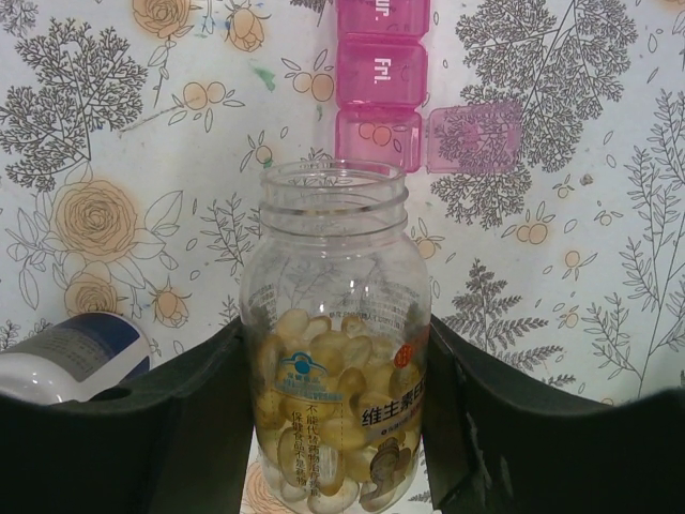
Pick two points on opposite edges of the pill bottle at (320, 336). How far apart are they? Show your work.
Real span ≈ 4.6 cm
Edges: (246, 336), (427, 336)
Span in pixels = 427 - 246 = 181 px
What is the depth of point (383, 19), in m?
0.177
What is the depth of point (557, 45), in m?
0.205
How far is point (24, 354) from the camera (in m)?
0.151
